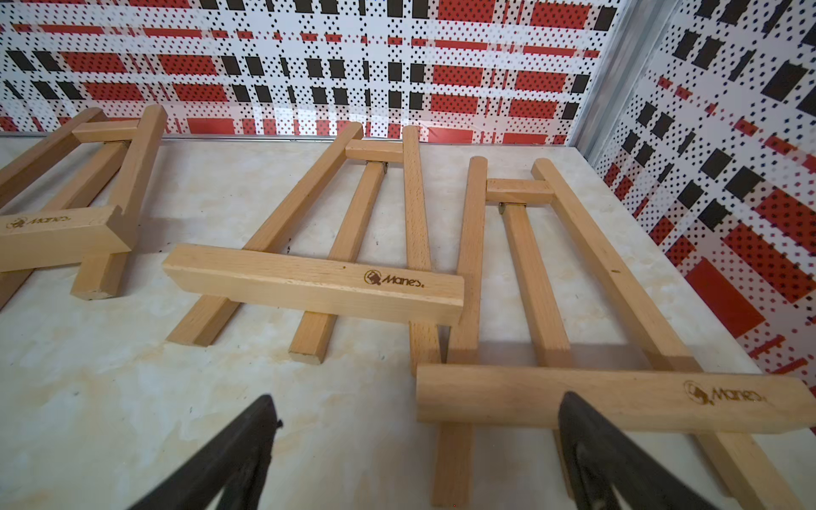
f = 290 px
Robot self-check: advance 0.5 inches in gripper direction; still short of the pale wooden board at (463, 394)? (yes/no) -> Yes.
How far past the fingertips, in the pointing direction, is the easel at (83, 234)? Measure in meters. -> Roughly 0.12 meters.
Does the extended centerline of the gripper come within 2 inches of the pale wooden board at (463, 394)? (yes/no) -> Yes.
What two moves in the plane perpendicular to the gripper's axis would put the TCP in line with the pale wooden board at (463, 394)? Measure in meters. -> Right: 0.02 meters / down: 0.03 meters.
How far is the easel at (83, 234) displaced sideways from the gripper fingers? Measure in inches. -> Left: 9 inches.
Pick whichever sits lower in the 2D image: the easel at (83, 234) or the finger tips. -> The finger tips.
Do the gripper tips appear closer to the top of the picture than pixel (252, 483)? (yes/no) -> Yes.
